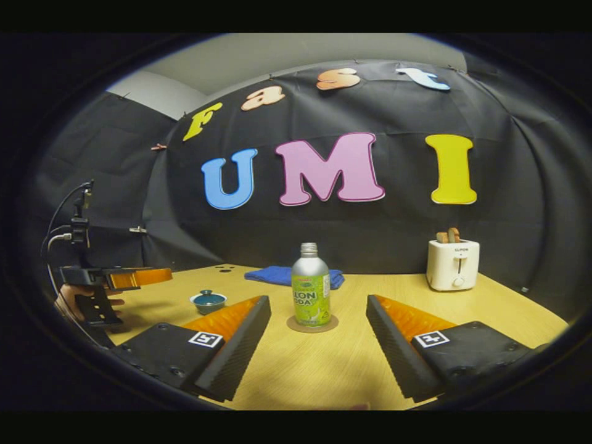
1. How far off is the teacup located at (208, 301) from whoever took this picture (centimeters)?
33.2
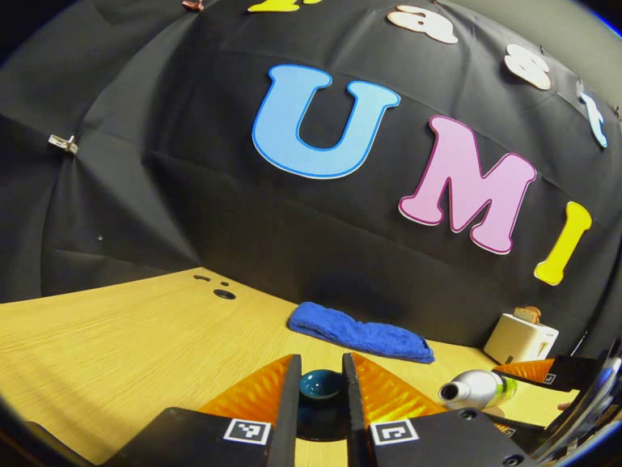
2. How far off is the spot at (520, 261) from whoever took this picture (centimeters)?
59.9
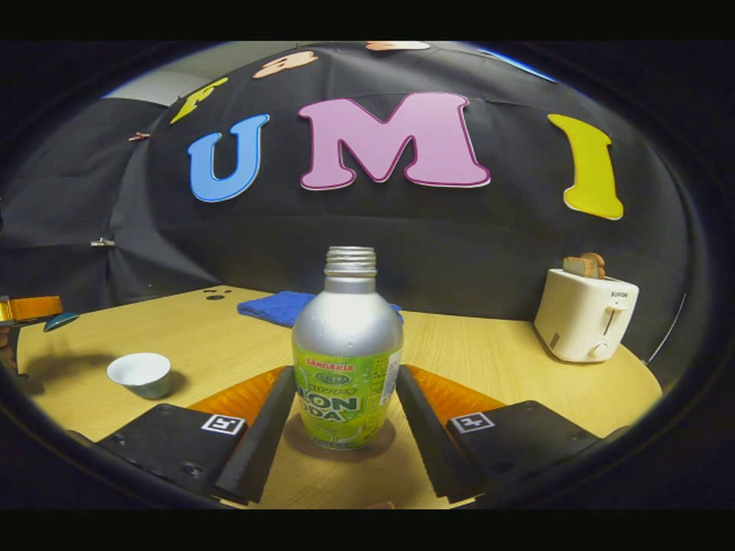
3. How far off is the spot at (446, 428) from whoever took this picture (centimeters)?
7.1
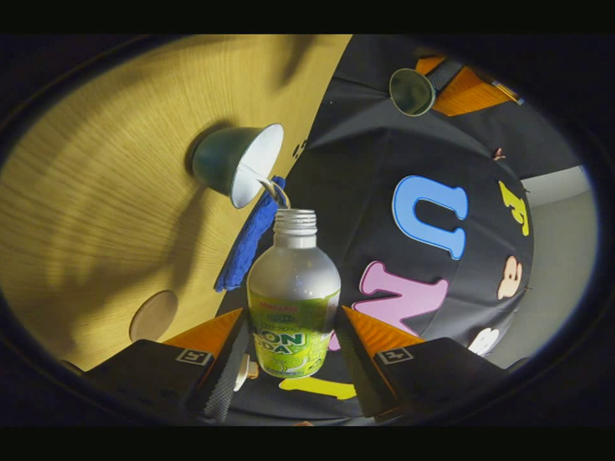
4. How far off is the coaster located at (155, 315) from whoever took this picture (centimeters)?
13.2
